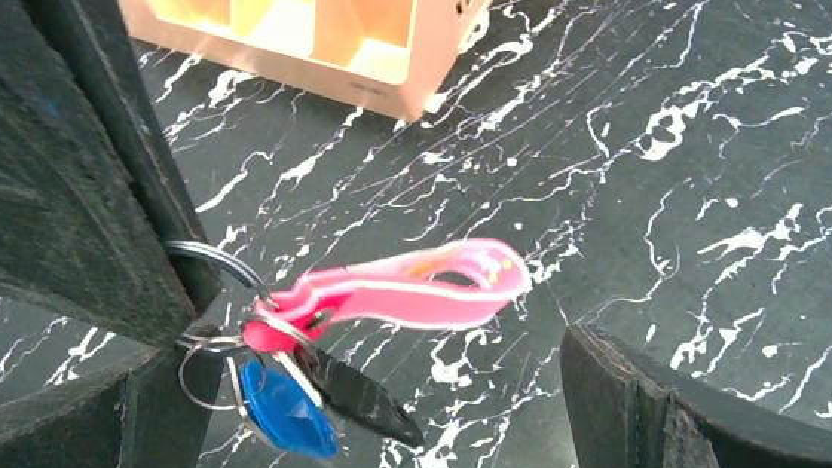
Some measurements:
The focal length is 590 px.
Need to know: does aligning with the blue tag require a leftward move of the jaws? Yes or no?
Yes.
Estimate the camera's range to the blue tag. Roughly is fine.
About 129 mm.
